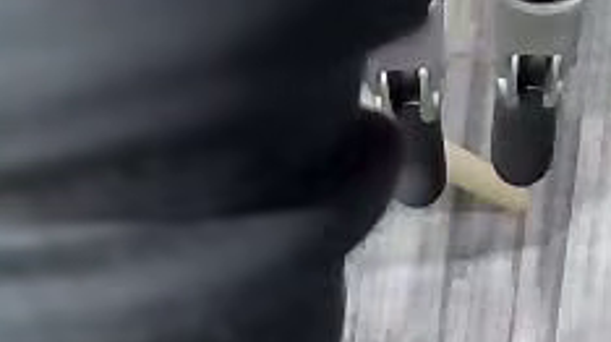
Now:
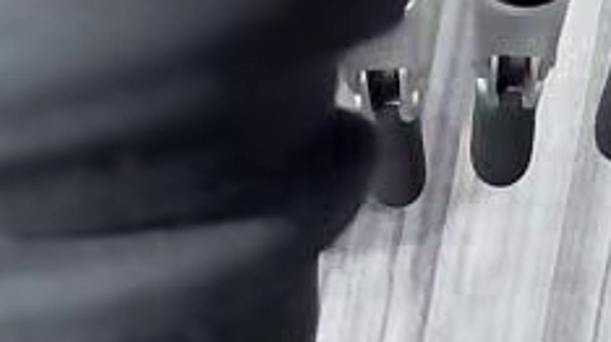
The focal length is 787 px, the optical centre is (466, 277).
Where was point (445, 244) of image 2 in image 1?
[572, 245]
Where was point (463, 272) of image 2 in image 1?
[594, 272]
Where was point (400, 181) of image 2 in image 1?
moved
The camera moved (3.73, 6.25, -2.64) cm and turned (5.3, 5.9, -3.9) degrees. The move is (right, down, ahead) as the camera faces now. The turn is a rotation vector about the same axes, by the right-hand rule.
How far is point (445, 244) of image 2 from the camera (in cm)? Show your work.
In image 1: (572, 245)
Lens distortion: small
With the camera's turn undone = (572, 245) rotated by (-5.3, -5.9, 3.9) degrees = (490, 322)
Shift in y = 322 - 244 = 78 px
Pixels from centre = 322 - 277 = 45 px
Depth = (focal length * move down - pixels from centre * move ahead) / shift = (787 * 6.25 - 45 * (-2.64)) / 78 = (4918.75 - (-118.8)) / 78 = 5037.55 / 78 = 64.6 cm
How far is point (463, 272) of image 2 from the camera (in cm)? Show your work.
In image 1: (594, 272)
Lens distortion: small
With the camera's turn undone = (594, 272) rotated by (-5.3, -5.9, 3.9) degrees = (510, 351)
Shift in y = 351 - 272 = 79 px
Pixels from centre = 351 - 277 = 74 px
Depth = (focal length * move down - pixels from centre * move ahead) / shift = (787 * 6.25 - 74 * (-2.64)) / 79 = (4918.75 - (-195.36)) / 79 = 5114.11 / 79 = 64.7 cm
